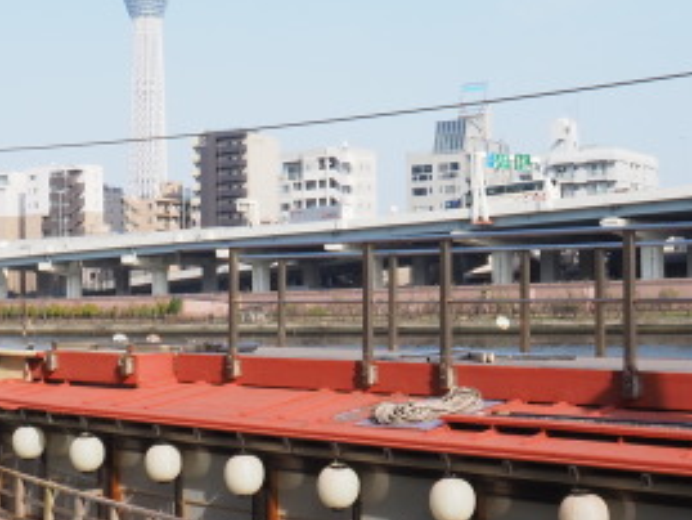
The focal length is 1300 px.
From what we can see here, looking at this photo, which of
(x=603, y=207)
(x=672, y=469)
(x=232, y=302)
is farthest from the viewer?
(x=603, y=207)

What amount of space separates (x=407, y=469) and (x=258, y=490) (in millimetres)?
1856

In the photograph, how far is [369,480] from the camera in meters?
12.6

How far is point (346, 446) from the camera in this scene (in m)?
12.4

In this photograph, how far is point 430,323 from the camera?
73.0 metres

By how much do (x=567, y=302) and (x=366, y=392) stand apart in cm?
289

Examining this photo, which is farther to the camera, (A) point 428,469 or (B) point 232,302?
(B) point 232,302

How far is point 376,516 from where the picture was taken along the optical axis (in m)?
12.7

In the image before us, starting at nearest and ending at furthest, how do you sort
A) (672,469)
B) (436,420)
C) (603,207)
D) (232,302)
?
(672,469) → (436,420) → (232,302) → (603,207)

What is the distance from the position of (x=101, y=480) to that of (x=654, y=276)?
67.8 m

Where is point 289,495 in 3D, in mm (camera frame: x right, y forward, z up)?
(-591, 13431, -2435)

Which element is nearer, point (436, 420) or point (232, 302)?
point (436, 420)

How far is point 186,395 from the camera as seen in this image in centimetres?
1510

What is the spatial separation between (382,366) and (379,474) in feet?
6.06

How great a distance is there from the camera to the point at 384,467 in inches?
487

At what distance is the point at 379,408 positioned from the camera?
41.5 ft

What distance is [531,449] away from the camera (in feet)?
36.5

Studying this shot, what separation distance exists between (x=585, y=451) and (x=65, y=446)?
7.51 meters

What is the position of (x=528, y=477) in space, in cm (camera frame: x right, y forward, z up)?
(152, 1104, -182)

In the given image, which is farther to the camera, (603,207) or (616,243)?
(603,207)

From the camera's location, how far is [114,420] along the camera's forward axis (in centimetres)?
1455

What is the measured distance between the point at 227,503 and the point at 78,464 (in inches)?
72.3

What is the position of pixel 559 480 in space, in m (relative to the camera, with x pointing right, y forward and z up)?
(1.74, 10.83, -1.81)
